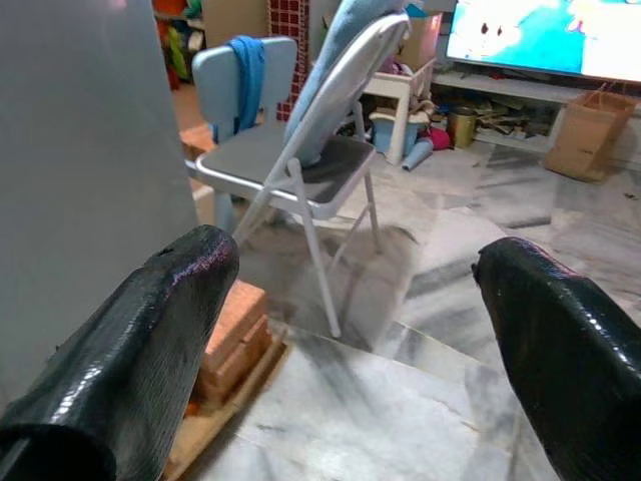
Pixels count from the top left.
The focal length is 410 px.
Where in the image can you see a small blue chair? (216,88)
